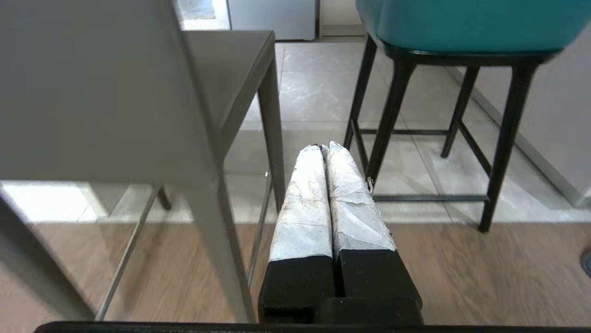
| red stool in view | no |
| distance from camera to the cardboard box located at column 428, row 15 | cardboard box not visible |
